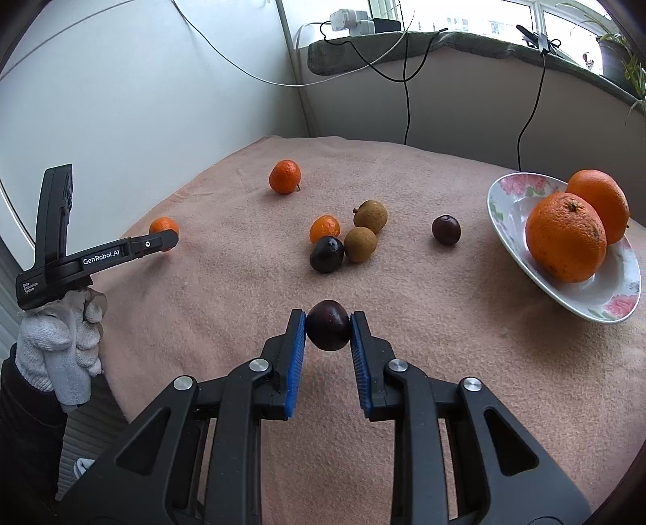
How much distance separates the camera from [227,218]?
0.274 meters

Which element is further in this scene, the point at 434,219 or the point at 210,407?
the point at 434,219

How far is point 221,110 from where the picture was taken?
37.7 cm

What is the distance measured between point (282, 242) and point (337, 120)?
0.422 metres

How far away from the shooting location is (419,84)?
1.167 feet

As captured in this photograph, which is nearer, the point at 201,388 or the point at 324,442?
the point at 201,388

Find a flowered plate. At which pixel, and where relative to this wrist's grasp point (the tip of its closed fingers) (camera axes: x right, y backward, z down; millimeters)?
(509, 202), offset (167, -48, -84)

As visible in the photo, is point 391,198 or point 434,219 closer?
point 434,219

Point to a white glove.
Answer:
(61, 343)

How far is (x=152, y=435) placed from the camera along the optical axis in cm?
4.3

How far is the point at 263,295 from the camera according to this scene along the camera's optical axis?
18.3cm

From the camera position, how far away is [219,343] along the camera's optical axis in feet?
0.510

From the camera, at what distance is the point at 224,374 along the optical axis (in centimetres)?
13.8

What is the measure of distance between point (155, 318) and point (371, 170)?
0.933ft

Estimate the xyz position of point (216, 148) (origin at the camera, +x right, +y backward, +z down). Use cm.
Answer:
(-20.2, -40.2, -19.7)

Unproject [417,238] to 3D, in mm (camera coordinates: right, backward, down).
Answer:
(78, -199, -14)

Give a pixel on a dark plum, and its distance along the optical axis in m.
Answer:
(328, 325), 0.106 m

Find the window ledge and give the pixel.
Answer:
(444, 45)

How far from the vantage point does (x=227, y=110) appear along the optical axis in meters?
0.388

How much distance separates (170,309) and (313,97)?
1.779ft

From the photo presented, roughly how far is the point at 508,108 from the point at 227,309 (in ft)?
1.656
